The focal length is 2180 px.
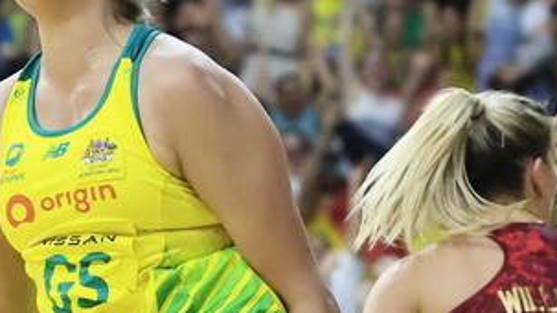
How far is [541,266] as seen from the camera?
473cm

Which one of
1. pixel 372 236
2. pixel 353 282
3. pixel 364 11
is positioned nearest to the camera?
pixel 372 236

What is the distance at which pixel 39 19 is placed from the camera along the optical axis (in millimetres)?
4447

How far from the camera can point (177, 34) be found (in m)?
14.0

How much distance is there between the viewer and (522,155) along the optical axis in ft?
16.1

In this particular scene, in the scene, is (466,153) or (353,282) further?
(353,282)

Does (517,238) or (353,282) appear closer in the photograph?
(517,238)

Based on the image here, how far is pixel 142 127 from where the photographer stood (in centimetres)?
422

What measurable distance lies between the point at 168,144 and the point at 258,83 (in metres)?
9.63

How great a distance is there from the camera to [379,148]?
13.5m

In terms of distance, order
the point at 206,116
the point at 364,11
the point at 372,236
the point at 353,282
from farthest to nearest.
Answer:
the point at 364,11 > the point at 353,282 > the point at 372,236 > the point at 206,116

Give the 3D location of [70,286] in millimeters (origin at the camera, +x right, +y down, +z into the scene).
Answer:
(-406, 253, 4239)

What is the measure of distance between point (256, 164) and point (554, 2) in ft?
35.1

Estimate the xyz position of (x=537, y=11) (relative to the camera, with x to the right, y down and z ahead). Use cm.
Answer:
(172, -96, 1460)

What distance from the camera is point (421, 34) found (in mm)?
14505

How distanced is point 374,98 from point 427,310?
908cm

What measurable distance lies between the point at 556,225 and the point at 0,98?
1606mm

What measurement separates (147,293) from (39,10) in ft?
2.10

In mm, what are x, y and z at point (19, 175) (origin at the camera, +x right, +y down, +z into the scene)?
(-514, 38, 4302)

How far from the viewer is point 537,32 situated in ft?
47.6

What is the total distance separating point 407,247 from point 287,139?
26.7 ft

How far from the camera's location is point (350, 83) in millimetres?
13915

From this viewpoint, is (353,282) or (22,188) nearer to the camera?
(22,188)
